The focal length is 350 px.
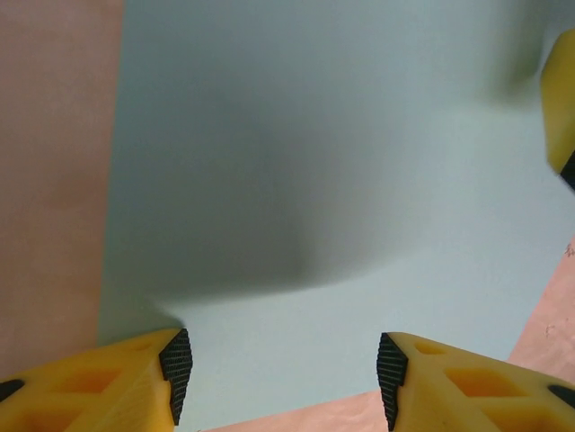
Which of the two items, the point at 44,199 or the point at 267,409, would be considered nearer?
the point at 44,199

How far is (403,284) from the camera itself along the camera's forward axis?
0.125 metres

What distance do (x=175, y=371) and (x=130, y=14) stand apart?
7.6 cm

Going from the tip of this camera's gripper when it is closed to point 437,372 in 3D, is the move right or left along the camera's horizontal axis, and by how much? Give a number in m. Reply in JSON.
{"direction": "right", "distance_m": 0.030}

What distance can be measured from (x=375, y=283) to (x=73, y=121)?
9.6 cm

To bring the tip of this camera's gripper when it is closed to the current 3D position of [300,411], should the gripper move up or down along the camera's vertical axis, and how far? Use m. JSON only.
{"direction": "down", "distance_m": 0.036}

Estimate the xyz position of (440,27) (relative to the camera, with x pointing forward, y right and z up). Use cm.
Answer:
(9.0, 4.1, 4.9)

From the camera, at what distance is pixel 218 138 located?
77 millimetres

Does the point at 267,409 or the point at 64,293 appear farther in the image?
the point at 267,409

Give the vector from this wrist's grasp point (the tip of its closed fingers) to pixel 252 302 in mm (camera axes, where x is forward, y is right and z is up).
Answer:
(5, -9, 11)

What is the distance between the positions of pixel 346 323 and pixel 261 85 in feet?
0.267

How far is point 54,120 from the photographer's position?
6.3 centimetres

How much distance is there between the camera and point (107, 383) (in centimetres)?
7.3

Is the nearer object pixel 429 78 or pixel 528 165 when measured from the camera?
pixel 429 78

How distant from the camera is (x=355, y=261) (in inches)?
4.32

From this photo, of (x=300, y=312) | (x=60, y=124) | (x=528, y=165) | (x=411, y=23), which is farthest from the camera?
(x=528, y=165)

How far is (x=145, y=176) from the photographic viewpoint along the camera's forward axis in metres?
0.074

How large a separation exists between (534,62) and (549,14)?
0.013 meters

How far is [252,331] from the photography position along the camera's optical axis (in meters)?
0.103

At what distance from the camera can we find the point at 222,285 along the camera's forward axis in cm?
9.2

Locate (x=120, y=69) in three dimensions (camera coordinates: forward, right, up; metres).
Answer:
(0.065, -0.030, 0.028)

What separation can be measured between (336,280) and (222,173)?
5.1 cm

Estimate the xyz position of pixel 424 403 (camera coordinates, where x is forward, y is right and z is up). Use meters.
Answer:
(0.066, 0.027, -0.035)

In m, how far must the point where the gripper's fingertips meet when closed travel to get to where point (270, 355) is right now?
0.019

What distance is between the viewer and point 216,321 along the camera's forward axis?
0.096m

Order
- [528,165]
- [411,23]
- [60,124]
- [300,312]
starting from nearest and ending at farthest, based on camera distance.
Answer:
[60,124]
[411,23]
[300,312]
[528,165]
